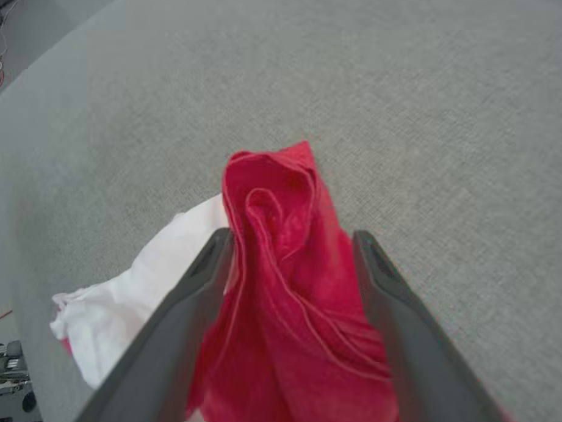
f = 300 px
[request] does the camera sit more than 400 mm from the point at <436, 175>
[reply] nope
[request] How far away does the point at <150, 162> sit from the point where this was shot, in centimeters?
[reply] The distance from the camera to the point at <150, 162> is 23.2 cm.
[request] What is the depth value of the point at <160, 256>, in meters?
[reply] From the lens, the point at <160, 256> is about 0.162 m away.
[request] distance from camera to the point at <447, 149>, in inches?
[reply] Looking through the camera, the point at <447, 149> is about 6.7 in away.
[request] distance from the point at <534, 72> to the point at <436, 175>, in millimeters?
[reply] A straight line from the point at <534, 72> to the point at <436, 175> would be 101 mm long.
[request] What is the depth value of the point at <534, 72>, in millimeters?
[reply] The point at <534, 72> is at a depth of 182 mm.
